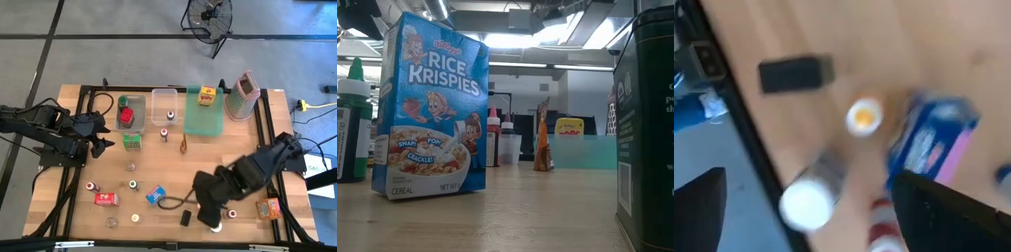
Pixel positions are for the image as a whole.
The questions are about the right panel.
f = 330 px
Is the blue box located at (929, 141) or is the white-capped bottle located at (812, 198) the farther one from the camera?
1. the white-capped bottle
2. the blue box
1
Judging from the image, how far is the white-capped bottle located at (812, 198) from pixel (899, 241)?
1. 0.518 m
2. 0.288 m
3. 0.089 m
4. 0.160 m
3
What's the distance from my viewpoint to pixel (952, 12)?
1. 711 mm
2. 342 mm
2
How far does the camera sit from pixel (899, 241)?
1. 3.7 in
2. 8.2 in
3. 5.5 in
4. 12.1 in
4
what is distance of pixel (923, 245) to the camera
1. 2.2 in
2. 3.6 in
2
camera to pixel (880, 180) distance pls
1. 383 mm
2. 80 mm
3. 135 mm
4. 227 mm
1
